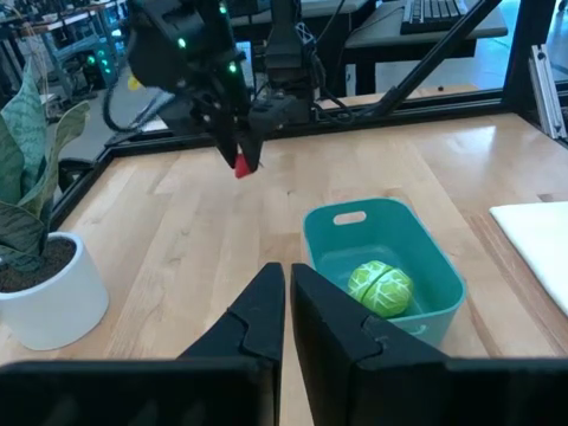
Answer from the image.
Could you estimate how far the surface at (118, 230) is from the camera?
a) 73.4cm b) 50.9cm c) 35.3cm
b) 50.9cm
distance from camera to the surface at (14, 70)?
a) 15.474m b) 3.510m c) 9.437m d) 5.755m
b) 3.510m
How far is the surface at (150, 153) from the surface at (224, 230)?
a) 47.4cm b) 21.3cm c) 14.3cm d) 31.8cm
d) 31.8cm
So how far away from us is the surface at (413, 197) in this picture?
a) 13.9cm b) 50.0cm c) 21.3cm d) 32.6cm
b) 50.0cm
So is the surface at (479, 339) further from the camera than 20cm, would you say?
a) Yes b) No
a) Yes
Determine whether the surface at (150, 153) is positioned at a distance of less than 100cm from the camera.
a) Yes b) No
a) Yes
